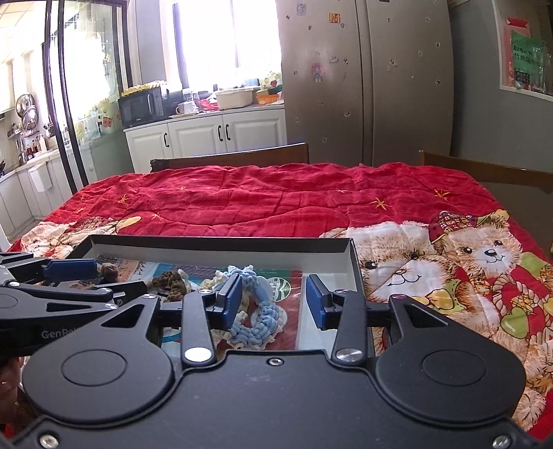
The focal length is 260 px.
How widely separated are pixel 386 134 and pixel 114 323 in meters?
1.330

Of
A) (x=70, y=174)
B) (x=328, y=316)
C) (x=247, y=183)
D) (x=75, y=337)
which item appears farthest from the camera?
(x=70, y=174)

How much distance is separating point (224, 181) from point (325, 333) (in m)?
0.352

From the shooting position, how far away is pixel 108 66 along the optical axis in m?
1.589

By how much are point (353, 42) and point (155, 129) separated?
1.483 metres

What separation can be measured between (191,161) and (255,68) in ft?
5.100

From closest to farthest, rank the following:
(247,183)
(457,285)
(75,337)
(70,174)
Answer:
(75,337)
(457,285)
(247,183)
(70,174)

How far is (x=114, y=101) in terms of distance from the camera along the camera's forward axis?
1.736 meters

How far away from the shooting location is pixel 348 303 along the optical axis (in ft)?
0.280

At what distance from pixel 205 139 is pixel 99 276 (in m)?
1.645

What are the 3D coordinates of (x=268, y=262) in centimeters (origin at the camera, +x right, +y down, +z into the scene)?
(-0.7, 4.3, 24.3)

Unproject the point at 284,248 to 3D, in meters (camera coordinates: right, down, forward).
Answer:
(0.008, 0.028, 0.239)

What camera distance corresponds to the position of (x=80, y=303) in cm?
10.5

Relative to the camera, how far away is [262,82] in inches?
65.98

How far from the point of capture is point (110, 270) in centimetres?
21.5

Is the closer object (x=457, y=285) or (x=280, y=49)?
(x=457, y=285)

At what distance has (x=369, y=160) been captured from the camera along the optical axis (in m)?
1.242

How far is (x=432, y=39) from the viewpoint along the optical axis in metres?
0.864

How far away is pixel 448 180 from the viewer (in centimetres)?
38.9

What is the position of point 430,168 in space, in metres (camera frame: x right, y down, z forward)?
(0.309, -0.098, 0.441)

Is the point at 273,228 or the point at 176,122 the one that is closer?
the point at 273,228

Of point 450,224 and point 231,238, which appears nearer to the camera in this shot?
point 231,238

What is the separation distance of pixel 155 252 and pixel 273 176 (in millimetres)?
260
